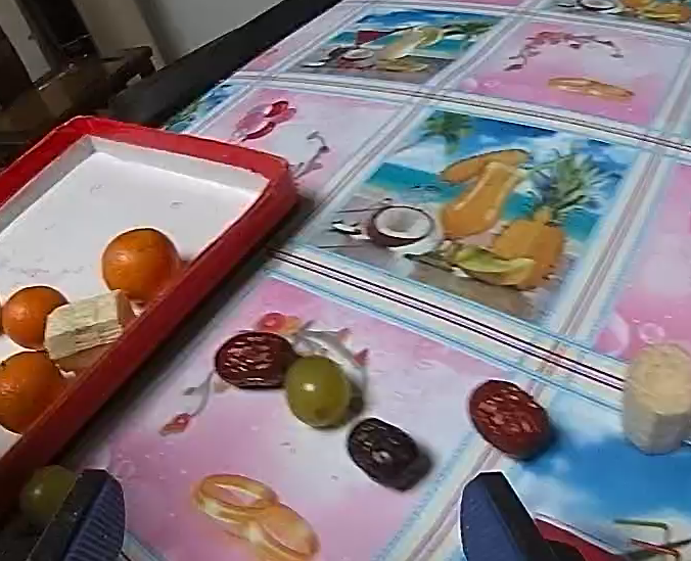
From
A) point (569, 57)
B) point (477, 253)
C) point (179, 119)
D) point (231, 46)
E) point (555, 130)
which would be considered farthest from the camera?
point (231, 46)

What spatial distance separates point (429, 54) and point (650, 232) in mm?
233

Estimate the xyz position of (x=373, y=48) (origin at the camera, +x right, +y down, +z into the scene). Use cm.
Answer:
(2.4, -17.7, 45.8)

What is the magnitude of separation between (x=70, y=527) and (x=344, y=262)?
211 mm

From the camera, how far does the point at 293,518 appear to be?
201 millimetres

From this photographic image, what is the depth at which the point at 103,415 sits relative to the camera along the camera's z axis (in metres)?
0.254

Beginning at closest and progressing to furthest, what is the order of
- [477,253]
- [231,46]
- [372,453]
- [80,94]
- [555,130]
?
[372,453] < [477,253] < [555,130] < [231,46] < [80,94]

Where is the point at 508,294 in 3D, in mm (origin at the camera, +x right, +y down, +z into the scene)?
(67, 5, 252)

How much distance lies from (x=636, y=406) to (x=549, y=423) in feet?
0.117

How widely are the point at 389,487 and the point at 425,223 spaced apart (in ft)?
0.451

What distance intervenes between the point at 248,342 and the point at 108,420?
0.074 meters

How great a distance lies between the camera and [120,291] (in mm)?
269

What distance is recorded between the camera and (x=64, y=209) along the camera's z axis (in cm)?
37.5

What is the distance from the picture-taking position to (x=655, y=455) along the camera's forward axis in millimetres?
184

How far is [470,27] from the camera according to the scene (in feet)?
1.477

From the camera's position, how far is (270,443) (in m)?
0.226

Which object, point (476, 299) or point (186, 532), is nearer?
point (186, 532)

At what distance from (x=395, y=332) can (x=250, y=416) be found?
0.066 metres

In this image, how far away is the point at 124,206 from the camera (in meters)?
0.358

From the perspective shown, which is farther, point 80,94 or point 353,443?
point 80,94

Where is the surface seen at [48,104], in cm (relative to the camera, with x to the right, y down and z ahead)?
(-73.4, -45.3, 141.1)

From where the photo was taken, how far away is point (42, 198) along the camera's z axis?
0.395 metres
